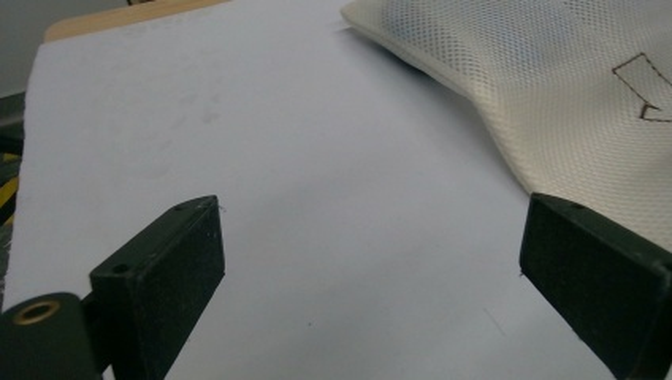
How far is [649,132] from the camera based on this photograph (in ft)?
0.693

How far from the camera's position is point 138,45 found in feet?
1.021

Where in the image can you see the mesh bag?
[571, 87]

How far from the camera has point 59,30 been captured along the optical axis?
1.160 ft

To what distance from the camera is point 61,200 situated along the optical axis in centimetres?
20.3

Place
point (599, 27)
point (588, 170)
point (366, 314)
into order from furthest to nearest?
point (599, 27), point (588, 170), point (366, 314)

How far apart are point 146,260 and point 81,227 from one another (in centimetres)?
16.6

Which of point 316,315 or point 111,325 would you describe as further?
point 316,315

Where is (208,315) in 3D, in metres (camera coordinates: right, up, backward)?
(-0.058, -0.057, -0.156)

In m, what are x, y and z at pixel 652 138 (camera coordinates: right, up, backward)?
(0.193, 0.032, -0.208)

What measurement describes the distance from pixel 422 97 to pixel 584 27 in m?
0.132

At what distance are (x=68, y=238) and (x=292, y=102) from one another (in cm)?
15.9

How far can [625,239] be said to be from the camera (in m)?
0.069

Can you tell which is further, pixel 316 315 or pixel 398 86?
pixel 398 86

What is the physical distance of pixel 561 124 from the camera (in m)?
0.214

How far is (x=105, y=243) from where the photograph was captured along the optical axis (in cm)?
18.3

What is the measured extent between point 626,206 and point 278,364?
19.3cm

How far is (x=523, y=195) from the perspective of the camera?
0.191 metres
